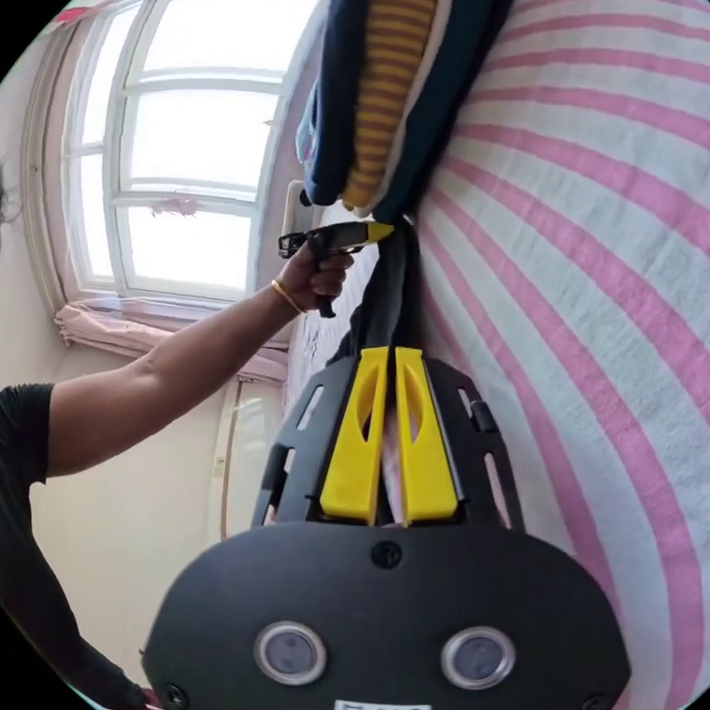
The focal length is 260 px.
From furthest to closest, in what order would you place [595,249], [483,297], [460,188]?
[460,188] → [483,297] → [595,249]

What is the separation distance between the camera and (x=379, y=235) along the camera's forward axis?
0.254 m

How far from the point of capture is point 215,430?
1.670m

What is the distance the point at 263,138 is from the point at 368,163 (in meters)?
1.499

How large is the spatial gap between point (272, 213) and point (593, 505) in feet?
5.143

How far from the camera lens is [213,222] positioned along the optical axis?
143.8cm

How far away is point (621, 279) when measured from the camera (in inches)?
2.11

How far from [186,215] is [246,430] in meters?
1.463

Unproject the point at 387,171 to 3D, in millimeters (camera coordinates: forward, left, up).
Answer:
(194, -24, 160)

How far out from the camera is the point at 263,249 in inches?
55.94

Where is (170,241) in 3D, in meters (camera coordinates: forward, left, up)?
(1.475, 1.302, 0.758)

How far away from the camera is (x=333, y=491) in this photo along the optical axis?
0.063 m

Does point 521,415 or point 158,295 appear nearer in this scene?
point 521,415

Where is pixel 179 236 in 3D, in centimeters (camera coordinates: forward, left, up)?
(146.4, 121.3, 77.6)

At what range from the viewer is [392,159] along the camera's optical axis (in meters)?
0.186

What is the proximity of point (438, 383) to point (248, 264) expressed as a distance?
6.049 feet

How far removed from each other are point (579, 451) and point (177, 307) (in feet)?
7.234

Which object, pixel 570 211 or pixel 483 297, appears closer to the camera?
pixel 570 211

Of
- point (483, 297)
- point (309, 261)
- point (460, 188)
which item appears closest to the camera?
point (483, 297)

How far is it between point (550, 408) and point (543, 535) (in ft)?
0.177

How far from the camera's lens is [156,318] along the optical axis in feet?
5.415

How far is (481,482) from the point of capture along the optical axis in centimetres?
6.0
